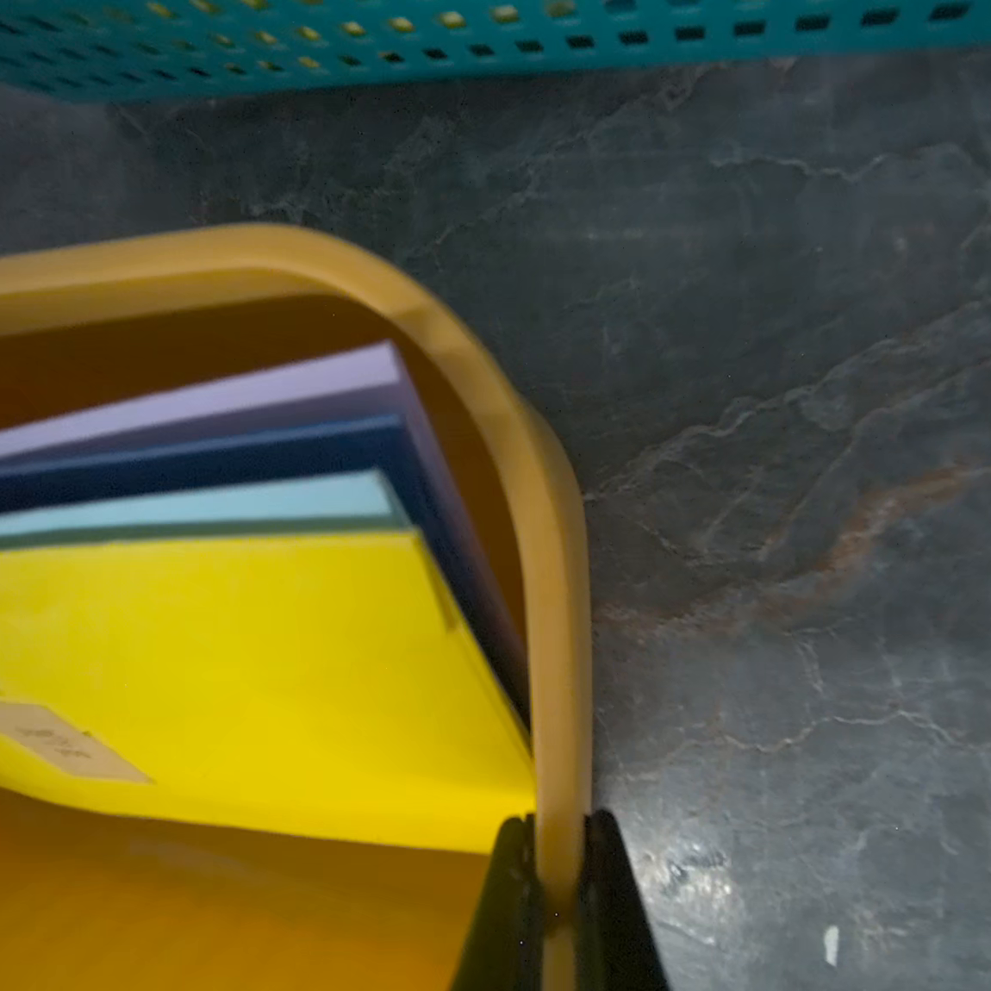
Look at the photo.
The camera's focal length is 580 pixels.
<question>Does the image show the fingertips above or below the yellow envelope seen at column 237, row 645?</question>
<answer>Below.</answer>
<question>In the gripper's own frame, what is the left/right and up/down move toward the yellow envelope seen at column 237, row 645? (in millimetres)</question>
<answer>Left: 53 mm, then up: 28 mm.</answer>
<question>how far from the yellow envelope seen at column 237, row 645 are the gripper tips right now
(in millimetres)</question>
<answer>Approx. 61 mm.</answer>
